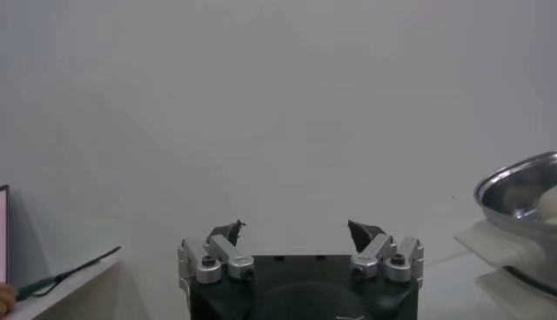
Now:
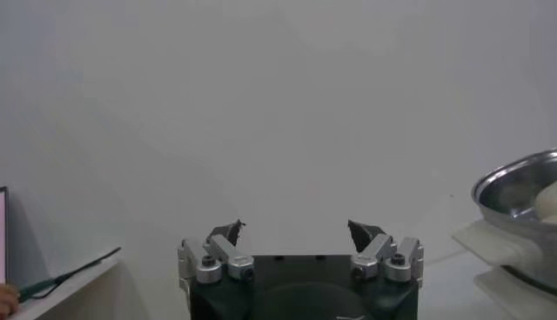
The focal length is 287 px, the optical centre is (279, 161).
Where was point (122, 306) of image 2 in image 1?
[121, 305]
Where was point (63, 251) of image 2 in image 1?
[63, 250]
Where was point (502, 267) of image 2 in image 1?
[505, 268]
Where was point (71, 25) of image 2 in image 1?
[73, 24]
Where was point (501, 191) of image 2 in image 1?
[504, 192]
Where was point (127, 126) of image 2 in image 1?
[128, 125]
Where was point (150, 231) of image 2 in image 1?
[150, 231]
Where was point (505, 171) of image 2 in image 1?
[508, 172]
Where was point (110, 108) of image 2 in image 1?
[111, 107]
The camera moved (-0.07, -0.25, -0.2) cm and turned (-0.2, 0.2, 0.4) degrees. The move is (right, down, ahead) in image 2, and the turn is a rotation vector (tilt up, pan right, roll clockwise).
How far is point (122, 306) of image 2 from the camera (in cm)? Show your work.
In image 1: (121, 305)
Lens distortion: small
With the camera's turn undone = (121, 305) rotated by (0.2, -0.2, -0.4) degrees = (121, 305)
Parallax in x = 121 − 122 = -1 px, too small to triangulate
Depth ≈ 67.4 cm
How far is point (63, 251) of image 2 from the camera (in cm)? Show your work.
In image 1: (63, 250)
Lens distortion: small
With the camera's turn undone = (63, 250) rotated by (0.2, -0.2, -0.4) degrees = (62, 251)
Parallax in x = 62 − 63 = -1 px, too small to triangulate
Depth ≈ 66.1 cm
